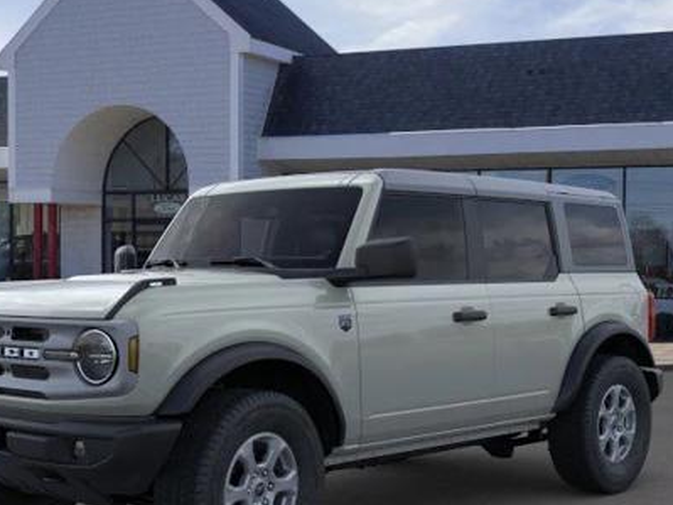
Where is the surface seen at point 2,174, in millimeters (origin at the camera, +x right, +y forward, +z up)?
(-7863, 25898, 1831)

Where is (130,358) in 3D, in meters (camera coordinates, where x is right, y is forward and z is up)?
(-0.91, 4.86, -0.47)

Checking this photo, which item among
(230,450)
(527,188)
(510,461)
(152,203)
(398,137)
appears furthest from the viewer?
(152,203)

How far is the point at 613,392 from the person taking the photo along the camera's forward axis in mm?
7553

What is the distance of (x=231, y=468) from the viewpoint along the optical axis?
5.15 m

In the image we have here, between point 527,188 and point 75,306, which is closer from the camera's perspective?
point 75,306

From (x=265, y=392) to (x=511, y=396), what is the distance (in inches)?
79.5

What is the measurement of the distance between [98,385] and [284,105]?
17765mm

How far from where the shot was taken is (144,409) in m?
4.90

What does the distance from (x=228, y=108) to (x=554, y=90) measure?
607 centimetres

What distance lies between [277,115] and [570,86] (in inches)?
223

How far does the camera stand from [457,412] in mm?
6394

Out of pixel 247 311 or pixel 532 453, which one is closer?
pixel 247 311

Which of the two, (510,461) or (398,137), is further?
(398,137)

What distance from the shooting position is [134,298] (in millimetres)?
4974

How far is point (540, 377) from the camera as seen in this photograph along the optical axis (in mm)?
6968

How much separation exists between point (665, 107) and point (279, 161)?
23.5 ft

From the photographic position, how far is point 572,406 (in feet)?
23.9

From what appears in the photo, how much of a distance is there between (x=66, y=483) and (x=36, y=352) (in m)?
0.63

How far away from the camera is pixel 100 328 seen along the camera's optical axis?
490cm

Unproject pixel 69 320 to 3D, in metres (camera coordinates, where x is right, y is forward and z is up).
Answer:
(-1.21, 5.01, -0.31)

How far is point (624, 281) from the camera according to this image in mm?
7970

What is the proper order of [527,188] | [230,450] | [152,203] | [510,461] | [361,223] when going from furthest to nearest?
[152,203] > [510,461] > [527,188] > [361,223] > [230,450]
